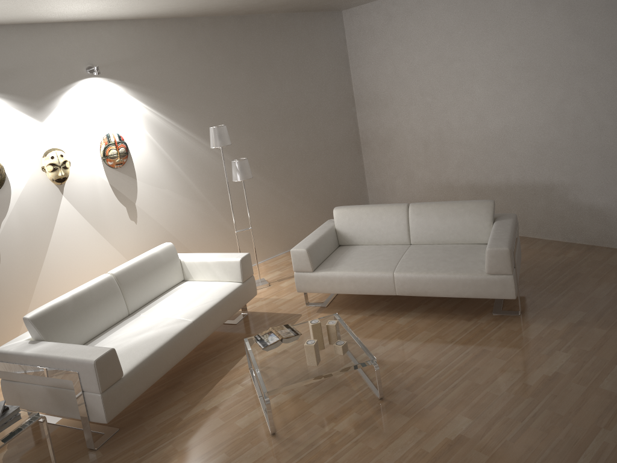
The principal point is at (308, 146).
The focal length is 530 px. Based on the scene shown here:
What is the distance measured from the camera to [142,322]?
3.86m

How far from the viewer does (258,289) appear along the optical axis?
524cm

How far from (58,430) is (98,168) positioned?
2.23 meters

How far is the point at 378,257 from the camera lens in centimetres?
446

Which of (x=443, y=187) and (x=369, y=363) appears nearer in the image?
(x=369, y=363)

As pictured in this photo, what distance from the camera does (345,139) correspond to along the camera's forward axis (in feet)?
22.8

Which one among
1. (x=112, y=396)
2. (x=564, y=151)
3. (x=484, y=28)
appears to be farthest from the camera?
(x=484, y=28)

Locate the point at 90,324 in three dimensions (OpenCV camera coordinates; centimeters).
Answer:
(-154, 125, 373)

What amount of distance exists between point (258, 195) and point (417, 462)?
372cm

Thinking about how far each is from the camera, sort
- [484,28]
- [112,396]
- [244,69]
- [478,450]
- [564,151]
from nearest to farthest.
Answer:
[478,450] < [112,396] < [564,151] < [484,28] < [244,69]

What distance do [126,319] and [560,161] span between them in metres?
4.16

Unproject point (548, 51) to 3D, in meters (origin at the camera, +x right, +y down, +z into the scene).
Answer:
(2.28, -0.91, 5.02)

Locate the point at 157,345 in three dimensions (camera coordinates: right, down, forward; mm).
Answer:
(-1003, 1316, 3506)

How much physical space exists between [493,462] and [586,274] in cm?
244

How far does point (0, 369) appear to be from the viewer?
3349 millimetres

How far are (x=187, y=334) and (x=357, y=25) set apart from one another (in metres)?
4.45

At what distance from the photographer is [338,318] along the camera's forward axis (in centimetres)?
379

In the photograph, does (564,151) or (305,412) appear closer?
(305,412)

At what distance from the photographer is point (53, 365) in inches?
123

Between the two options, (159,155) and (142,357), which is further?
(159,155)

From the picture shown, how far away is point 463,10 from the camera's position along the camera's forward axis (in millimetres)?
5602

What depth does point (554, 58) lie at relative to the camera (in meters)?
4.99

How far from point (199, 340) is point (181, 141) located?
221 cm
